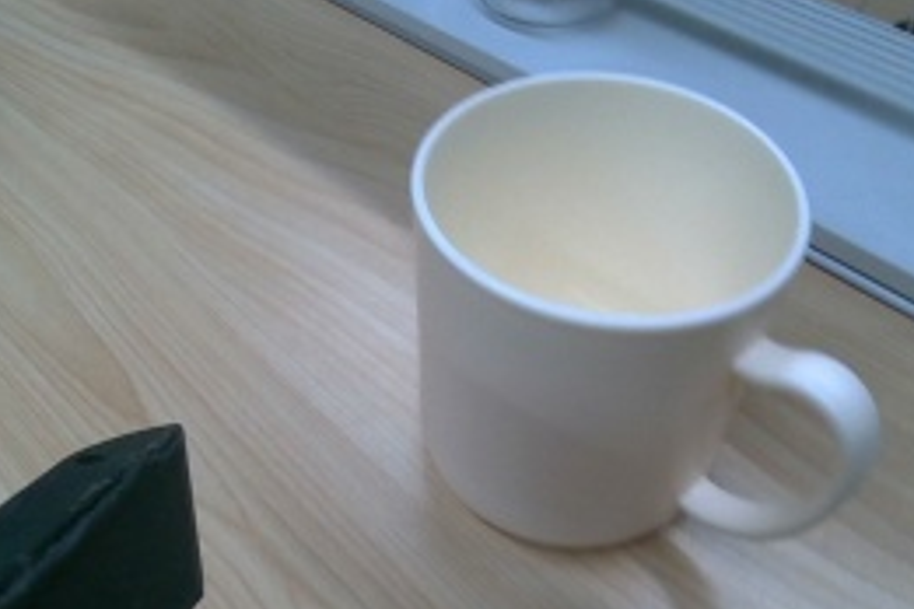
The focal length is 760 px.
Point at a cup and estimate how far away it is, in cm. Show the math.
Pixel: (611, 215)
Edge pixels: (630, 77), (655, 528)
Size in pixels = √((655 - 630)² + (528 - 77)²) = 452 px
Real size ≈ 10.9 cm
Depth = focal length · real size / size in pixels = 760 · 10.9 / 452 = 18.3 cm
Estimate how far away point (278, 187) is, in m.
0.291
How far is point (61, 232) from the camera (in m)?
0.272
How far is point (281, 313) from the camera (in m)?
0.252
